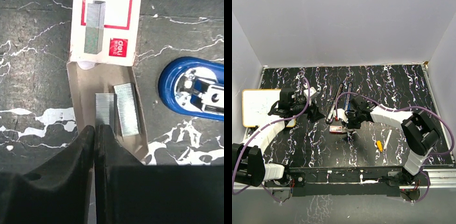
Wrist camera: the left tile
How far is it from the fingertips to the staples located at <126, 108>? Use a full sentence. The distance from the fingertips to the staples located at <126, 108> is 2.4 centimetres.
